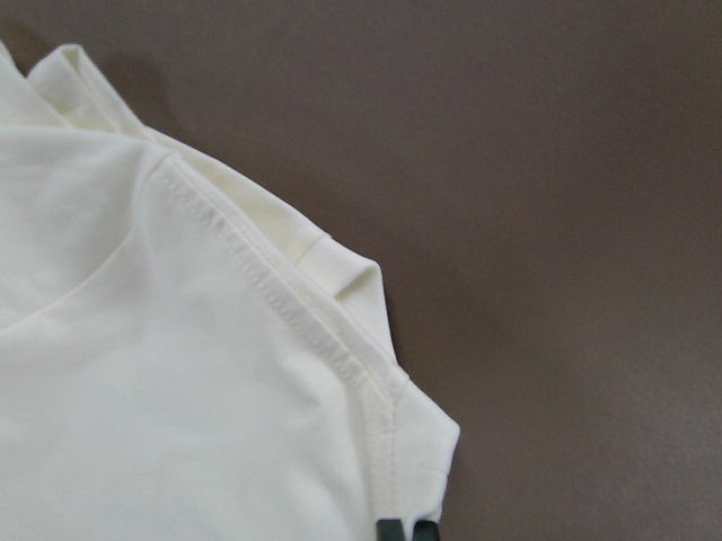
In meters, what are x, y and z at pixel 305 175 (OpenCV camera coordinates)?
(-0.022, -0.037, 0.203)

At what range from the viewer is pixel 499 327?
20.2 centimetres

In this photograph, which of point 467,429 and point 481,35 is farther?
point 467,429

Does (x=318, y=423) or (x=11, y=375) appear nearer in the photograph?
(x=318, y=423)

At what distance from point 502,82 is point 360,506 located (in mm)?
156

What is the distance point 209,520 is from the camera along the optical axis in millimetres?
198

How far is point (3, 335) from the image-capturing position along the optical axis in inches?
8.32

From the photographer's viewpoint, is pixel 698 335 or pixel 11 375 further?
pixel 11 375

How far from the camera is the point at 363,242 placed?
0.204m

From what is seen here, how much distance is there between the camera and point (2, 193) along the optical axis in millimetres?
208

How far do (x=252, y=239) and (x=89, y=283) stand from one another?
0.075 m

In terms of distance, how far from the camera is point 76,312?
211 mm

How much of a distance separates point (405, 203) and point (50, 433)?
0.173 metres

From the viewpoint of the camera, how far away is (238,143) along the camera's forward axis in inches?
8.07

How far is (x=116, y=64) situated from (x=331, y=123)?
9.0cm

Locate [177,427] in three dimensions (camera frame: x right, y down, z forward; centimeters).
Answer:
(-7.3, 6.3, 20.6)

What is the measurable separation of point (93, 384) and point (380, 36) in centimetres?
17.8

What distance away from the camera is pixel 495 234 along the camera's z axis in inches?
7.75

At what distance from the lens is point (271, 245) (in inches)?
7.48

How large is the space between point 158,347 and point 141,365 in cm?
1.1

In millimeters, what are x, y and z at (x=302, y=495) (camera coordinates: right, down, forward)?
(-21, 80, 184)
